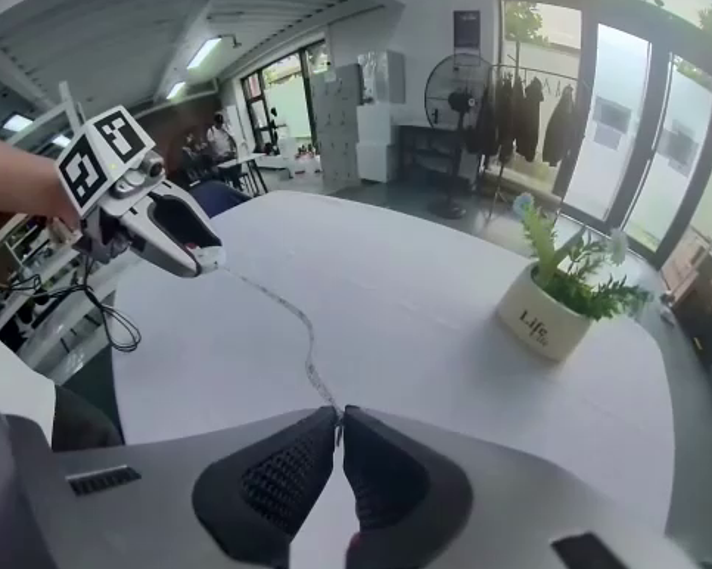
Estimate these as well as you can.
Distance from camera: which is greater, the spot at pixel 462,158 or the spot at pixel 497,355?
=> spot at pixel 462,158
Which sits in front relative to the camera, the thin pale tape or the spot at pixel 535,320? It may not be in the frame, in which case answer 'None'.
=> spot at pixel 535,320
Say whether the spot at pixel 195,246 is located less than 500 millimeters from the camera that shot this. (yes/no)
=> yes
